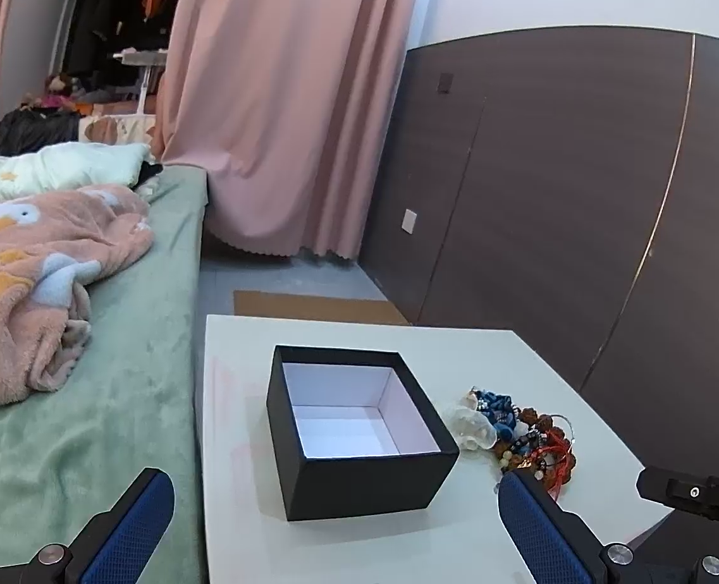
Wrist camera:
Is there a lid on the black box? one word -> No
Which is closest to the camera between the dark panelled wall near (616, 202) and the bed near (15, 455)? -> The closer one is the bed.
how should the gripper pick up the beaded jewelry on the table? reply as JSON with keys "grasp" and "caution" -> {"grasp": "close gently around a few beads from above", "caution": "strands look tangled, so lift slowly and avoid snagging the others"}
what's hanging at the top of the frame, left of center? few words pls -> a pink curtain
